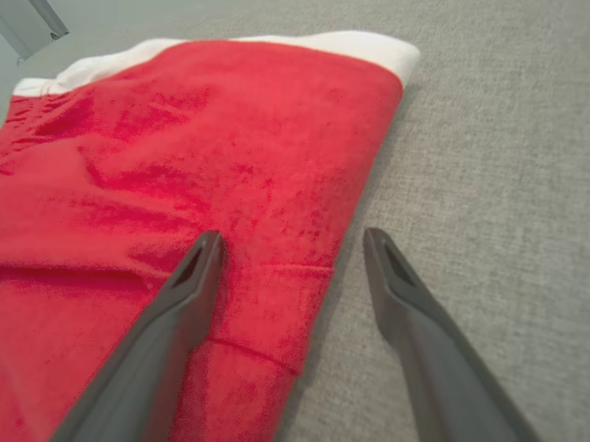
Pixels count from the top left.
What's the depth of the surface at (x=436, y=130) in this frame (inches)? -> 5.9
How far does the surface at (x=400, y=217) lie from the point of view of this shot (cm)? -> 12.8
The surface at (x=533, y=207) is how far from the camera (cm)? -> 11.7
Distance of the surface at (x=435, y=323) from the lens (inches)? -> 3.1
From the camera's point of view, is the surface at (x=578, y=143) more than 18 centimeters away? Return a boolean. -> False
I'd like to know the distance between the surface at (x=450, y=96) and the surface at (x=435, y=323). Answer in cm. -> 12.1
